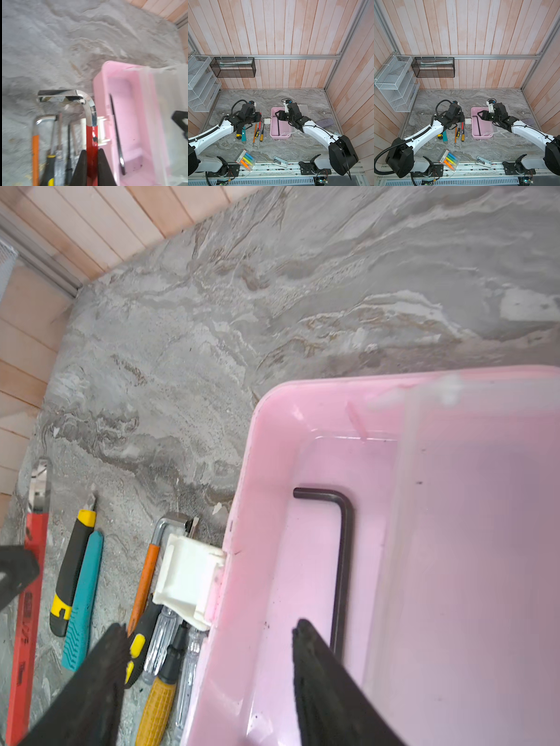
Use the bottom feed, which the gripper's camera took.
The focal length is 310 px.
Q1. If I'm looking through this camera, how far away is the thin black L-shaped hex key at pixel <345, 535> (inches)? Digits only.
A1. 9.1

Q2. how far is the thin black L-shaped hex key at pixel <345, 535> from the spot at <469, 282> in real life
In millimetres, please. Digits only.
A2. 188

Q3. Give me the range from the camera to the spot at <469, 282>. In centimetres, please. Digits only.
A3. 25.8

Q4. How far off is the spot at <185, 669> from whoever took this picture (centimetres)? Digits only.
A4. 25.3

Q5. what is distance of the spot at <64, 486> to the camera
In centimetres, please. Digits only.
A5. 41.7

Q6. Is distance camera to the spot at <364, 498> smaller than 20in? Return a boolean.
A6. true

